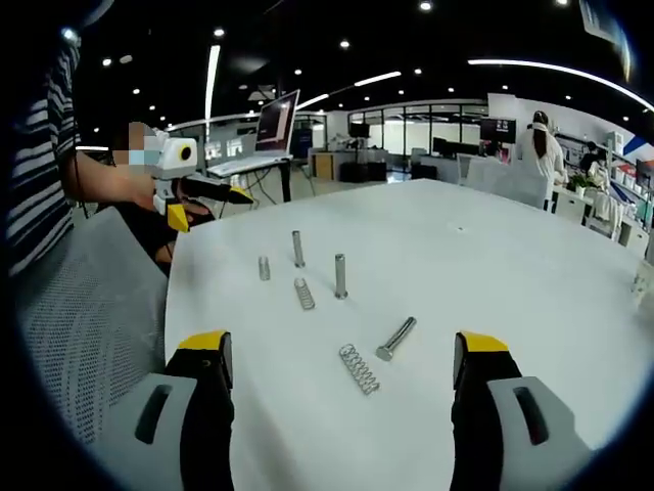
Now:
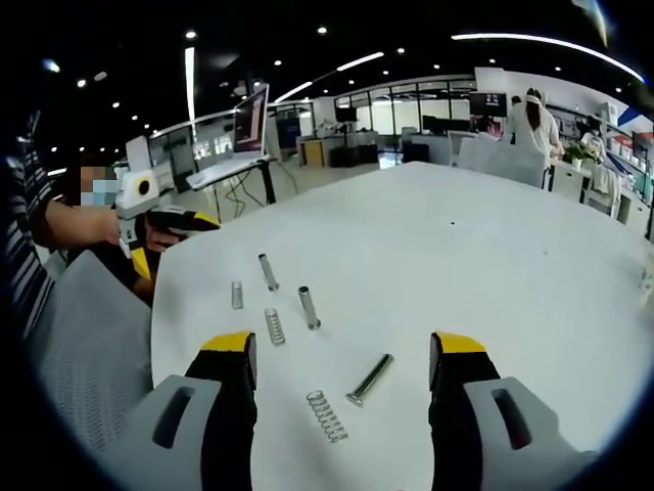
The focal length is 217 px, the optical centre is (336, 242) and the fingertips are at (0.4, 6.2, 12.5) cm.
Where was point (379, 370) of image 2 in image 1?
[405, 329]
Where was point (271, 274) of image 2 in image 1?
[300, 252]
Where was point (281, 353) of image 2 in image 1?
[311, 316]
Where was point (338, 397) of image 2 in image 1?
[368, 352]
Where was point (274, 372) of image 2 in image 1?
[305, 332]
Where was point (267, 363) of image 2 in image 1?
[296, 325]
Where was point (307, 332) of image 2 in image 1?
[334, 301]
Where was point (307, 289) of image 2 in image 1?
[342, 256]
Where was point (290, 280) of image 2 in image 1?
[316, 260]
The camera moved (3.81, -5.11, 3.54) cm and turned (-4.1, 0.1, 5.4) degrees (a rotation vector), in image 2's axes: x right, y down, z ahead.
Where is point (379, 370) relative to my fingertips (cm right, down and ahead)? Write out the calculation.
Same point in image 1: (405, 329)
Lens distortion: too large to triangulate
Depth by eye ≈ 17.6 cm
Right of the camera ≈ 4.0 cm
Down from the camera ≈ 12.0 cm
Offset = (right, down, depth) − fingertips = (4.0, 12.0, 17.6) − (0.4, 6.2, 12.5) = (3.6, 5.8, 5.1) cm
Between the fingers? no
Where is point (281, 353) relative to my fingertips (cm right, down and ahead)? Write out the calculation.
Same point in image 1: (311, 316)
Lens distortion: too large to triangulate
Depth by eye ≈ 20.8 cm
Right of the camera ≈ -5.9 cm
Down from the camera ≈ 12.1 cm
Offset = (right, down, depth) − fingertips = (-5.9, 12.1, 20.8) − (0.4, 6.2, 12.5) = (-6.3, 5.9, 8.3) cm
Between the fingers? no
